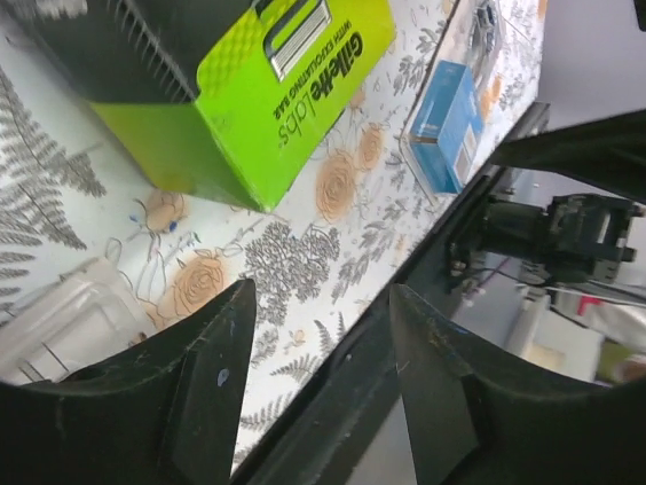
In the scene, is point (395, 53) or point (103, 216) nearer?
point (103, 216)

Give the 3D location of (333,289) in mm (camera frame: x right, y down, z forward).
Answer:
(7, 30, 288)

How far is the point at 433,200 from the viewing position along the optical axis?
15.41 inches

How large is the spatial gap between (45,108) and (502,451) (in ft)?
0.471

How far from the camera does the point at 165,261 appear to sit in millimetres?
177

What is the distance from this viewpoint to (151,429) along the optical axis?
63 millimetres

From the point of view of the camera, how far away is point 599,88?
630mm

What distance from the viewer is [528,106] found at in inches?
23.58

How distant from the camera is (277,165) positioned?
137 mm

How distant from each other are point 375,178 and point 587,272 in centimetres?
26.9

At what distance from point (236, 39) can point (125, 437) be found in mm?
97

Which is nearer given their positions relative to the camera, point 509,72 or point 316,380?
point 316,380

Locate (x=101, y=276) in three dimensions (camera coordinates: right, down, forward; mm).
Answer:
(-77, 12, 156)

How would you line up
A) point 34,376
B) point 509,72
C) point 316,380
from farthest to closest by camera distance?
point 509,72 → point 316,380 → point 34,376

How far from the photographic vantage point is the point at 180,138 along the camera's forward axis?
124 millimetres

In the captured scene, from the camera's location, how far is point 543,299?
90.4 cm

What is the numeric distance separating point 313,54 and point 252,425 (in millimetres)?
197

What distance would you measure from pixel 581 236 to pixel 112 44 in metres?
0.444

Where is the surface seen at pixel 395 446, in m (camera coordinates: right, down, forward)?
(0.075, 0.210, 0.462)

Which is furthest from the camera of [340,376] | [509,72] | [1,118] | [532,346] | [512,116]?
[532,346]

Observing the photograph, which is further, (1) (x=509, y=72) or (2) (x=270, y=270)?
(1) (x=509, y=72)

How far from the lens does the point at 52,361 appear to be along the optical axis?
14.9cm

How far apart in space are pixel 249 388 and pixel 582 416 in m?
0.214
